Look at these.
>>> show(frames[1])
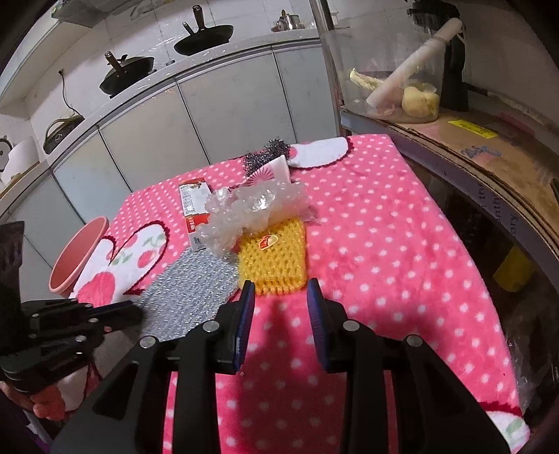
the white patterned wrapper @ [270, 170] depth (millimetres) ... 220
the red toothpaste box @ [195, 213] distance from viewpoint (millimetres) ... 221
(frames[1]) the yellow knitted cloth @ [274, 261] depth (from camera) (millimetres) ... 164
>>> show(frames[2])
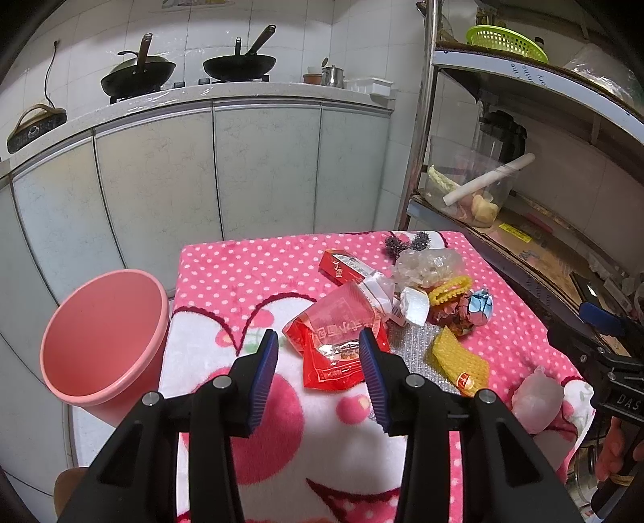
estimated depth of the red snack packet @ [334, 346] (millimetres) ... 211
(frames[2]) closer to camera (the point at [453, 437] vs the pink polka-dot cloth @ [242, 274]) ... point at [453, 437]
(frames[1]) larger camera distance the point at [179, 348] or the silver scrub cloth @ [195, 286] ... silver scrub cloth @ [195, 286]
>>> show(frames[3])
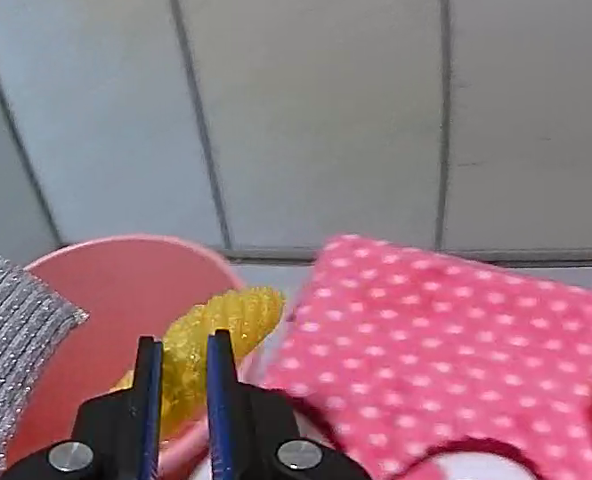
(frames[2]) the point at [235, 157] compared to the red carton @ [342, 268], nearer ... red carton @ [342, 268]
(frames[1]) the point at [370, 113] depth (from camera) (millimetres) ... 311
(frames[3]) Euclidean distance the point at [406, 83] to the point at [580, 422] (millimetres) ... 621
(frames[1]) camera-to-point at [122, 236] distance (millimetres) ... 286
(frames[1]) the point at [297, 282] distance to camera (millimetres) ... 152
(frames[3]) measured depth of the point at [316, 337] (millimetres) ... 325
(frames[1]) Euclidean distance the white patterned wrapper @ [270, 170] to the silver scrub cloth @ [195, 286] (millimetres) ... 138
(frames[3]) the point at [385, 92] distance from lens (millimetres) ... 807
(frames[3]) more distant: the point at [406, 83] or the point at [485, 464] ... point at [406, 83]
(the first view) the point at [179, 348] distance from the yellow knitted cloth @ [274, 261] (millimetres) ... 106
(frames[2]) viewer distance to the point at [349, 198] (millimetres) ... 1091
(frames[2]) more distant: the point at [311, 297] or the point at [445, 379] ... point at [311, 297]
